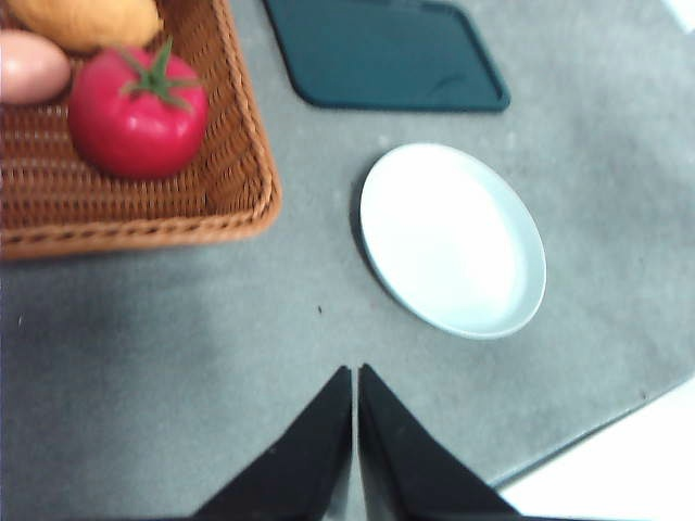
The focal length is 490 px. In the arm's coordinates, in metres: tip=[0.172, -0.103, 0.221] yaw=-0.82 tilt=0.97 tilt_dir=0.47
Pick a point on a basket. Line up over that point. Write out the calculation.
Basket: at (235, 206)
Going straight down, the gripper lands at: (224, 489)
Gap right in the picture ≈ -0.024 m (measured in the arm's xy plane; from this camera angle, the point appears right of the landing spot)
Gap up in the picture ≈ 0.160 m
Picture right, in the arm's axes = (cos(yaw), sin(yaw)) = (cos(-0.82), sin(-0.82)) = (0.682, -0.731)
Picture up, in the arm's axes = (-sin(yaw), cos(yaw)) = (0.731, 0.682)
Move = gap right · picture right + gap up · picture up = -0.024 · (0.682, -0.731) + 0.160 · (0.731, 0.682) = (0.101, 0.127) m
Target = tip + move = (0.172, -0.103) + (0.101, 0.127) = (0.273, 0.024) m
Length of the move = √(0.101² + 0.127²) = 0.162 m
Lined up before moving (within 0.02 m)? 0.162 ≥ 0.02, so no
